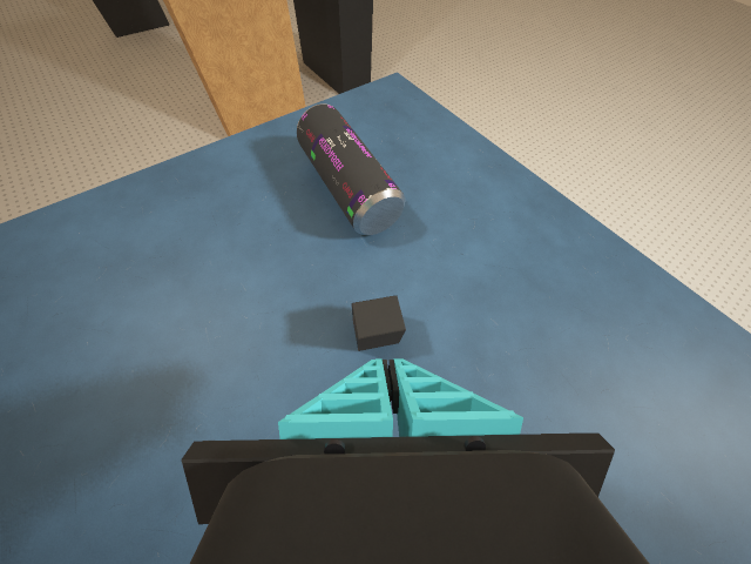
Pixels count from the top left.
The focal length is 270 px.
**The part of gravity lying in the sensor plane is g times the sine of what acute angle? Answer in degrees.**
26

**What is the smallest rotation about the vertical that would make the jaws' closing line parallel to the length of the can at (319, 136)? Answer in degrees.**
61

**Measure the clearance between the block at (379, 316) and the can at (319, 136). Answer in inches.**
2.9

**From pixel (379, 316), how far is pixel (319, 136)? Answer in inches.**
7.0

